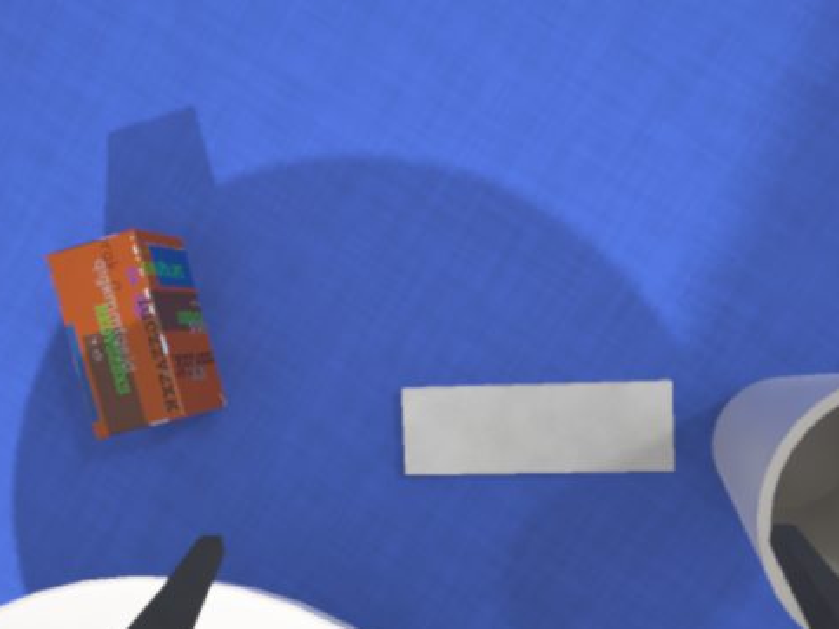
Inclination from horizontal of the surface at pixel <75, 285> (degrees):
0
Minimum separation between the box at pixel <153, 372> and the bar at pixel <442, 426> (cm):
7.3
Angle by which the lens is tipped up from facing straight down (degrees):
10
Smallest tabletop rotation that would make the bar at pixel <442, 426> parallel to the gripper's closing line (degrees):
1
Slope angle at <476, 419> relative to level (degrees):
0
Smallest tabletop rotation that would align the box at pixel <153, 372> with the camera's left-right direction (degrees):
75
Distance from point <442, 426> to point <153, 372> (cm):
10.6
